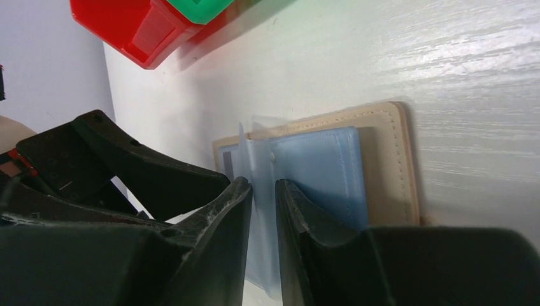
How far are the pincers' tips from the beige card holder at <379, 119>?
=> 7 centimetres
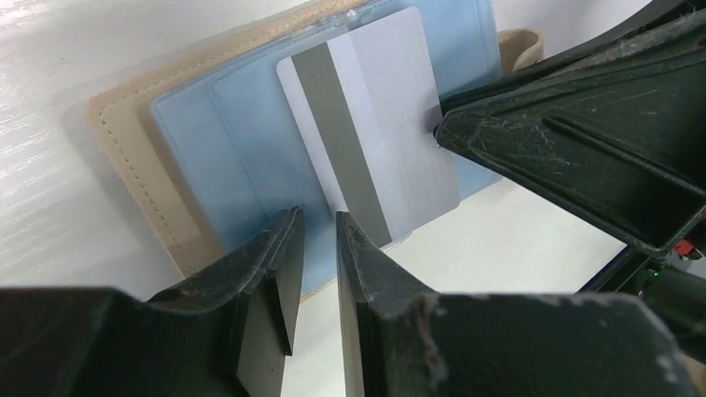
How far are the pincers' tips from the beige card holder at <120, 120>?
=> 7 centimetres
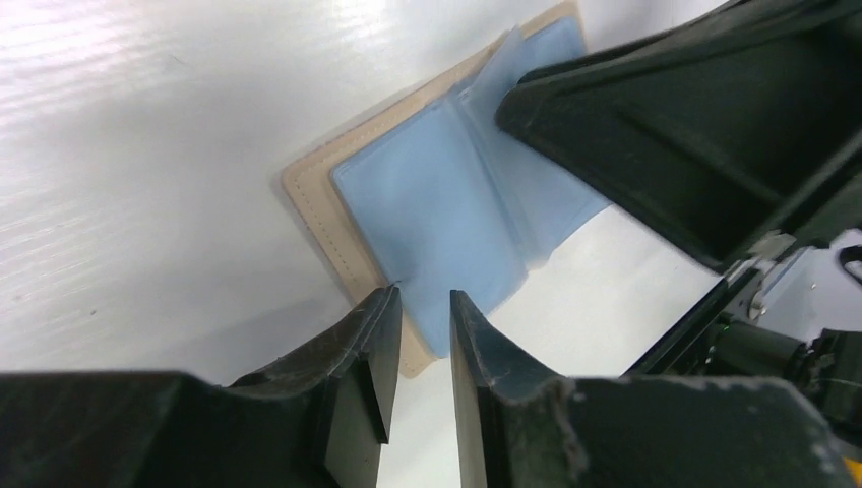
How far are the pincers' tips from the beige card holder at <306, 177>?
=> 6 centimetres
